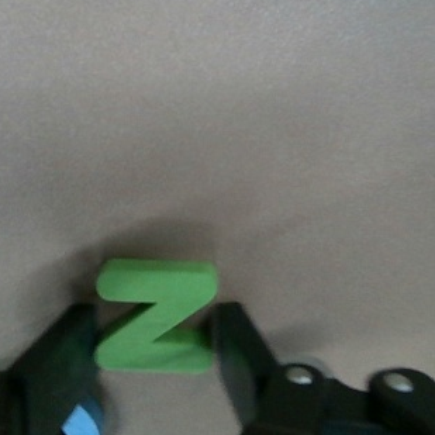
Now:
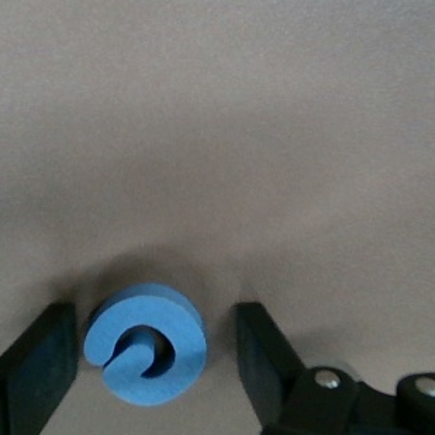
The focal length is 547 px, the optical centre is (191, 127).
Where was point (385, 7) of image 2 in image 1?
[239, 103]
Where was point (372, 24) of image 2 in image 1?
[229, 120]
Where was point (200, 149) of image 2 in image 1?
[77, 249]
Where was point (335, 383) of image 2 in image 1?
on the gripper
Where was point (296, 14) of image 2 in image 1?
[154, 116]
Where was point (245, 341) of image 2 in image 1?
on the gripper
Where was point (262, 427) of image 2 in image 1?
on the gripper
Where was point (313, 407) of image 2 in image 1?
on the gripper
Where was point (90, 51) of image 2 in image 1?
out of view
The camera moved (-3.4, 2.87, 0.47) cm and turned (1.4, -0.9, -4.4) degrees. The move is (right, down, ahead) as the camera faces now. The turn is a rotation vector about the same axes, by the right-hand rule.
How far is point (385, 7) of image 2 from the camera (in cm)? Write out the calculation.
Match in image 1: (239, 103)
Lens distortion: small
With the camera's turn undone = (239, 103) rotated by (-1.4, 0.9, 4.4) degrees = (249, 120)
Shift in x = 249 - 385 = -136 px
Pixels from centre = 249 - 191 = 58 px
Depth = (focal length * move right - pixels from centre * move ahead) / shift = (547 * (-3.4) - 58 * 0.47) / (-136) = (-1859.8 - 27.26) / (-136) = -1887.06 / (-136) = 13.9 cm
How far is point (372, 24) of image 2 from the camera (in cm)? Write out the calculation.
Match in image 1: (229, 120)
Lens distortion: small
With the camera's turn undone = (229, 120) rotated by (-1.4, 0.9, 4.4) degrees = (238, 137)
Shift in x = 238 - 372 = -134 px
Pixels from centre = 238 - 191 = 47 px
Depth = (focal length * move right - pixels from centre * move ahead) / shift = (547 * (-3.4) - 47 * 0.47) / (-134) = (-1859.8 - 22.09) / (-134) = -1881.89 / (-134) = 14.0 cm
